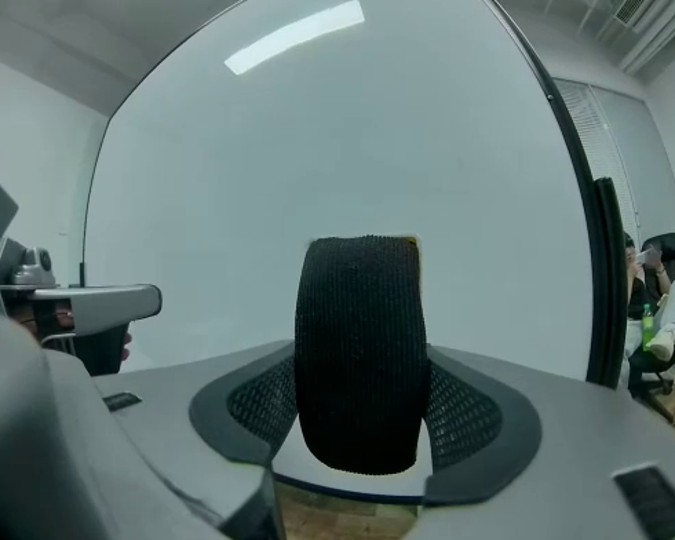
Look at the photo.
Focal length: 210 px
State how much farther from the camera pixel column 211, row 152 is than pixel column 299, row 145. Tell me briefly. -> Around 13.8 cm deeper.
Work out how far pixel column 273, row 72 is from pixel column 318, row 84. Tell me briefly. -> About 42.8 cm apart.
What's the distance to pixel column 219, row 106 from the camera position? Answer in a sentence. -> Its depth is about 104.4 cm.
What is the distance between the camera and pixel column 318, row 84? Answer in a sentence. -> It's about 87.2 cm away.
